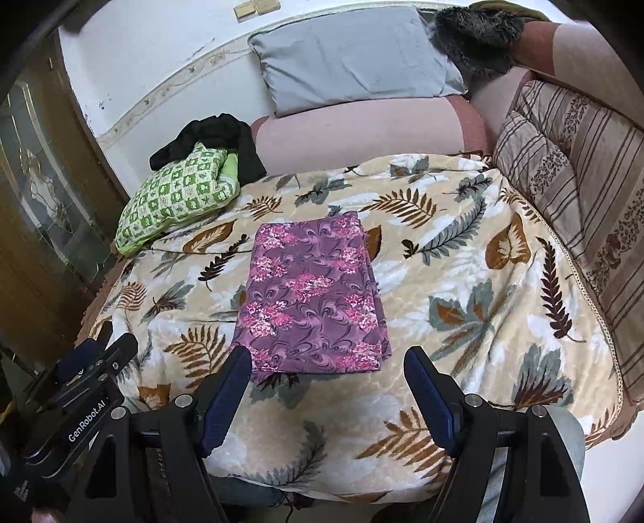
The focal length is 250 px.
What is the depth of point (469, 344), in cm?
27.7
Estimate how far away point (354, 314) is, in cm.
33.7
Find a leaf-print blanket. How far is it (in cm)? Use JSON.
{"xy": [477, 282], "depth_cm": 33.5}
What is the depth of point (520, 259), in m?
0.320
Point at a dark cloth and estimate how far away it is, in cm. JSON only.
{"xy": [222, 131], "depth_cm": 66.7}
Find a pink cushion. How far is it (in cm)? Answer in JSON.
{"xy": [336, 136], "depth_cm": 63.7}
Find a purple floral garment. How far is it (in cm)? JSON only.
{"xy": [312, 313], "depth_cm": 34.6}
